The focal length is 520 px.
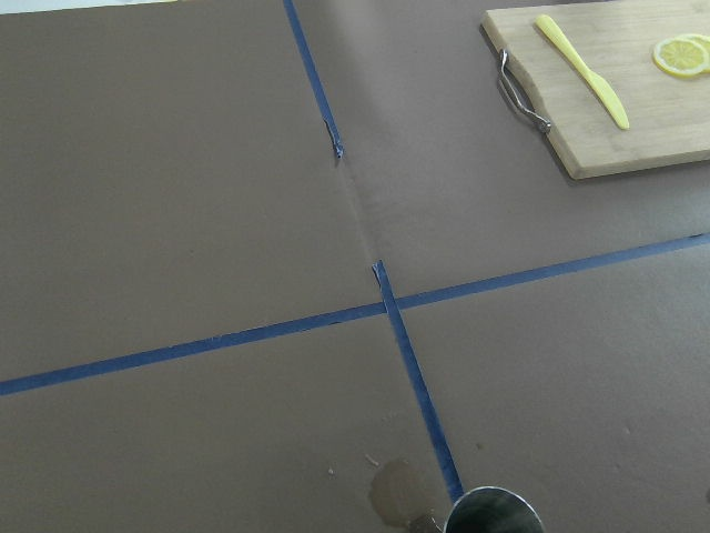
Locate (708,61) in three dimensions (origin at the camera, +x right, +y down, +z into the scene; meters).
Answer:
(0.390, -0.230, 0.566)

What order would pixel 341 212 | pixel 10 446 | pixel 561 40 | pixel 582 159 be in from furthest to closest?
pixel 561 40 > pixel 582 159 > pixel 341 212 > pixel 10 446

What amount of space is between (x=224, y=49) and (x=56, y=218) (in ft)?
0.797

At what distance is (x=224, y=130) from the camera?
0.478 metres

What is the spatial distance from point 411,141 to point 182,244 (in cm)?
23.3

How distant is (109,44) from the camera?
20.31 inches

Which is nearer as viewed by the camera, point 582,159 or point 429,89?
point 582,159

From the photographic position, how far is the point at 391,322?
1.315ft

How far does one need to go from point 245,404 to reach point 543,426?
0.213 m

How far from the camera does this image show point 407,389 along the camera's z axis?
1.233 ft

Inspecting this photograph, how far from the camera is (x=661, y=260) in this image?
459 millimetres

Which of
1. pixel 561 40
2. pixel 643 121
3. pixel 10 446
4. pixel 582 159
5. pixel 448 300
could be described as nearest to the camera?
pixel 10 446

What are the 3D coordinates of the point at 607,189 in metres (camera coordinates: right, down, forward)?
(0.241, -0.077, 0.493)

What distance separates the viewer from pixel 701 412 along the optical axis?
15.40 inches

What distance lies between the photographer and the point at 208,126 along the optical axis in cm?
47.8

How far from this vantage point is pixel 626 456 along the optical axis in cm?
36.9

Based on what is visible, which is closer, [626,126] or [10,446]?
[10,446]

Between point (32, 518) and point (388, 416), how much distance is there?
0.231 m

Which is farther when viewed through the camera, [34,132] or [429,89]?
[429,89]

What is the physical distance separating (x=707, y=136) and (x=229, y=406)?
528 millimetres

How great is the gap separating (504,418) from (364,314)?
0.417ft

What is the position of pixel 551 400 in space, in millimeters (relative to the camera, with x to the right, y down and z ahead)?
(146, 97, 384)

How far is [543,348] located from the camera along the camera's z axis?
15.91 inches
